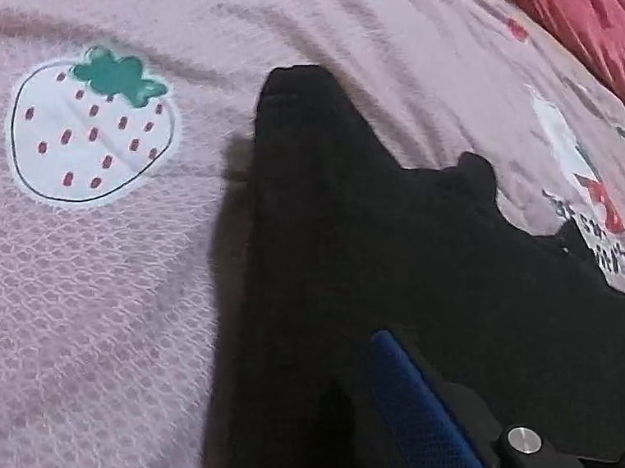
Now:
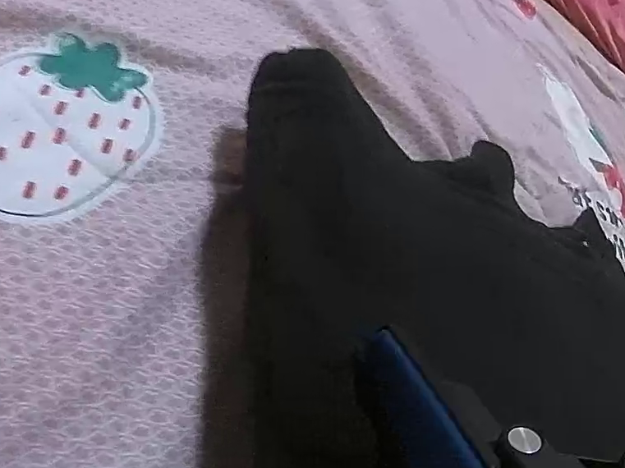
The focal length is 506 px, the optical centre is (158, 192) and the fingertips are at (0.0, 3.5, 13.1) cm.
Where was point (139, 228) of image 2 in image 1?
[162, 214]
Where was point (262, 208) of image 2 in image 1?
[267, 207]
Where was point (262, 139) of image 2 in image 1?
[267, 144]
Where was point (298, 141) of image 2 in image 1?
[299, 147]
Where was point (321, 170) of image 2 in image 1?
[319, 168]
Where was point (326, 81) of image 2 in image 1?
[324, 95]
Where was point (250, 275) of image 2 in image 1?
[253, 268]
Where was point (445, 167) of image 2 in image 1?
[433, 176]
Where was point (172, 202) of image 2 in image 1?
[191, 194]
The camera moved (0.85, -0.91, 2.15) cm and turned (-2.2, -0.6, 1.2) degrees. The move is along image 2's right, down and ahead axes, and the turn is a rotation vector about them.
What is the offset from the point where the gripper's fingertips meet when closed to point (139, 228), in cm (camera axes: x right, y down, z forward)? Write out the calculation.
In image 1: (162, 214)
Lens distortion: small
Without the rotation = (162, 214) rotated by (2.2, 0.6, -1.2) degrees = (168, 194)
Parallax in y = 194 - 228 = -34 px
Pixels from centre = 194 - 192 = 2 px
Depth = (focal length * move down - pixels from centre * move ahead) / parallax = (506 * (-0.91) - 2 * 2.15) / (-34) = (-460.46 - 4.3) / (-34) = -464.76 / (-34) = 13.7 cm
Right of the camera = (x - centre x) * depth / focal length = (139 - 158) * 13.7 / 506 = -0.5 cm
Down from the camera = (y - centre y) * depth / focal length = (228 - 192) * 13.7 / 506 = 1.0 cm
From the fingertips = (right, down, depth) - fingertips = (-0.5, 1.0, 13.7) - (0.0, 3.5, 13.1) = (-0.5, -2.5, 0.6) cm
Between the fingers? no
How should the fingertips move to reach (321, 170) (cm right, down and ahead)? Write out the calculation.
In image 1: (319, 168)
Lens distortion: small
Without the rotation = (319, 168) rotated by (2.2, 0.6, -1.2) degrees = (325, 145)
Parallax in y = 145 - 170 = -25 px
Pixels from centre = 145 - 192 = -47 px
Depth = (focal length * move down - pixels from centre * move ahead) / parallax = (506 * (-0.91) - (-47) * 2.15) / (-25) = (-460.46 - (-101.05)) / (-25) = -359.41 / (-25) = 14.4 cm
Right of the camera ≈ 4.8 cm
Down from the camera ≈ -0.7 cm
From the fingertips = (right, down, depth) - fingertips = (4.8, -0.7, 14.4) - (0.0, 3.5, 13.1) = (4.8, -4.2, 1.3) cm
Between the fingers? no
